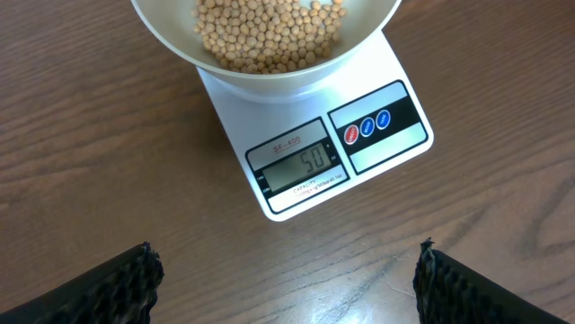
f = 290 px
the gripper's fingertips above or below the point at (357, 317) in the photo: above
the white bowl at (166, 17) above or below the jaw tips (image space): above
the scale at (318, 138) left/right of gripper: right
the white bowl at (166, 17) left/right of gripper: left
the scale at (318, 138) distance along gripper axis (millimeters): 147
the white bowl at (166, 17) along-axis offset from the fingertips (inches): 5.6
